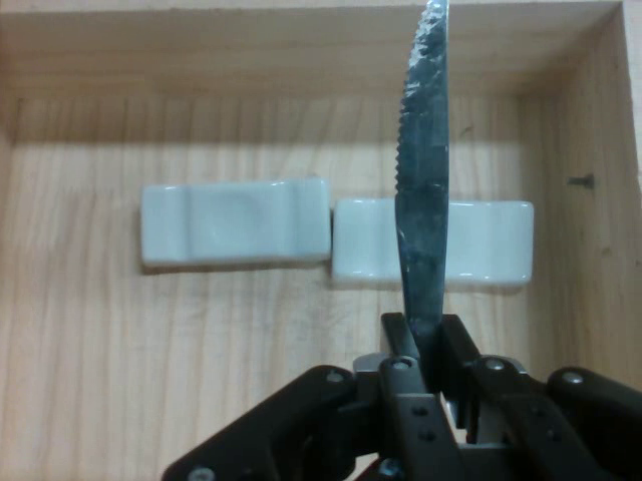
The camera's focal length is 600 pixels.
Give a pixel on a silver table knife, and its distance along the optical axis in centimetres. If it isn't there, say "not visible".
[422, 200], 17.1 centimetres
